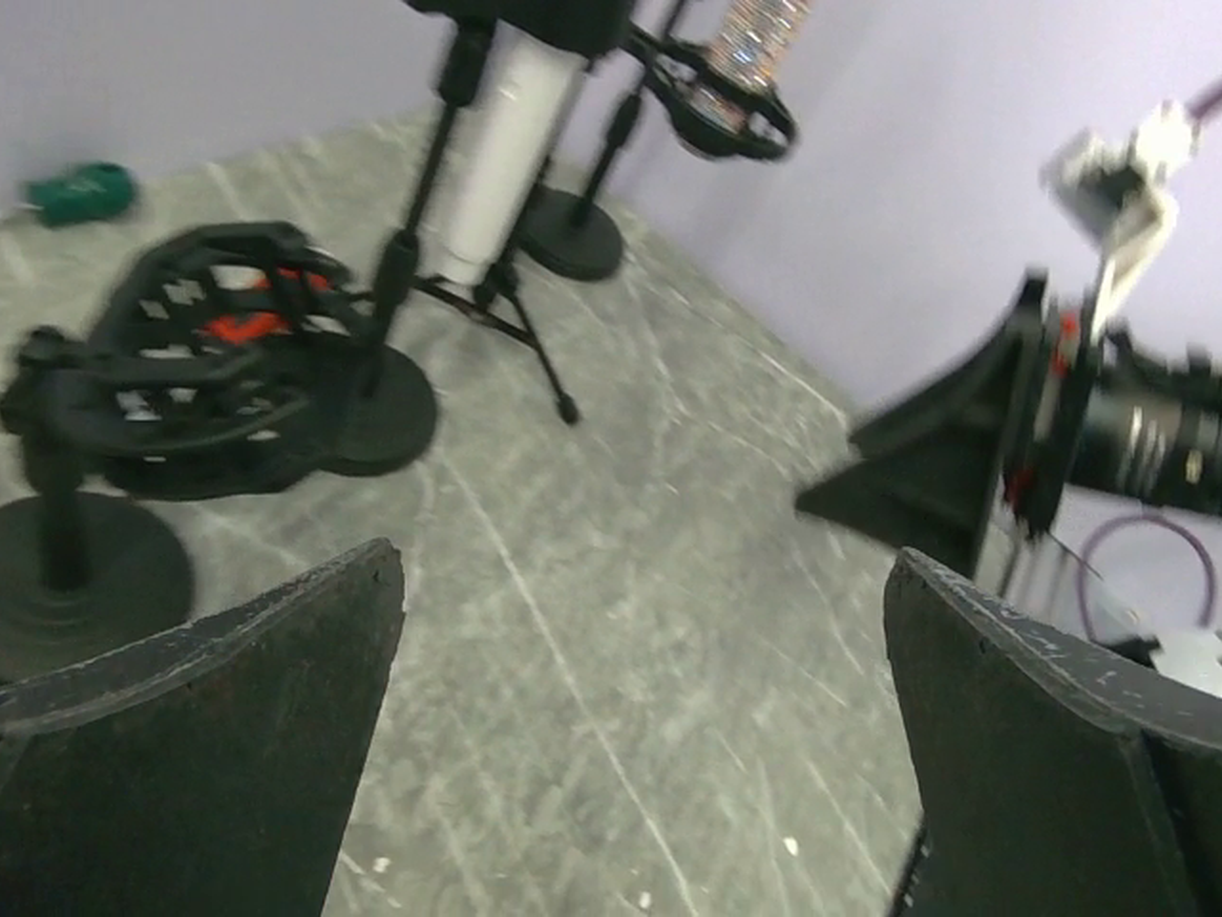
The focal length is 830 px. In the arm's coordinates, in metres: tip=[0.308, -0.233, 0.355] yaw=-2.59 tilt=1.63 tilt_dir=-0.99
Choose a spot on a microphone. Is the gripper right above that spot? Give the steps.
Microphone: at (747, 48)
Spot straight below the gripper: below the picture
Error right in the picture ≈ 0.063 m
Error up in the picture ≈ 0.392 m
Picture right, in the arm's axes = (cos(yaw), sin(yaw)) = (cos(-2.59), sin(-2.59)) = (-0.852, -0.524)
Picture up, in the arm's axes = (-sin(yaw), cos(yaw)) = (0.524, -0.852)
Move = error right × picture right + error up × picture up = 0.063 × (-0.852, -0.524) + 0.392 × (0.524, -0.852) = (0.152, -0.367) m
New position = tip + move = (0.308, -0.233) + (0.152, -0.367) = (0.460, -0.600) m
Length of the move = √(0.152² + (-0.367)²) = 0.397 m
Lined up (within 0.02 m)? 0.397 ≥ 0.02, so no
